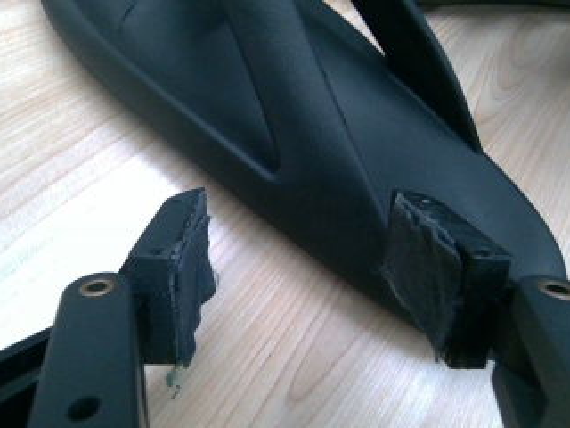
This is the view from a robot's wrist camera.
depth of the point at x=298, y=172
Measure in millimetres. Around 137mm
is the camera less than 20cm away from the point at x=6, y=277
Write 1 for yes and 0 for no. 1
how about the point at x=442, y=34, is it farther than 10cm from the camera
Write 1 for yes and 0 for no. 1
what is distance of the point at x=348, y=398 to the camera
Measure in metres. Around 0.146m
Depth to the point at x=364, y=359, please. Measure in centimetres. Around 15.4cm
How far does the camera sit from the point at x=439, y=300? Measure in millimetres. Around 83mm
